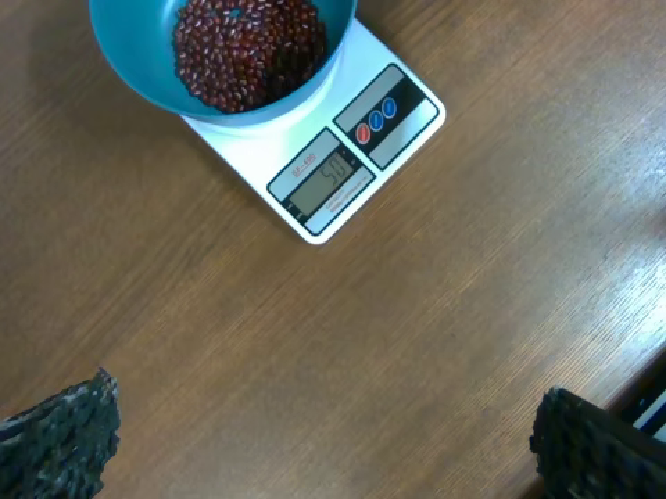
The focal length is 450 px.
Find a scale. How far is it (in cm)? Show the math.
Position in the image: (315, 158)
Opposite edges: (250, 184), (386, 48)
Span in the image = √((386 - 250)² + (184 - 48)²) = 192 px
Real span ≈ 15.2 cm
Depth = focal length · real span / span in the image = 450 · 15.2 / 192 = 35.6 cm
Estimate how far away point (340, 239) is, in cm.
36.5
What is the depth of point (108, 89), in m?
0.381
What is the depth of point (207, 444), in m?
0.354
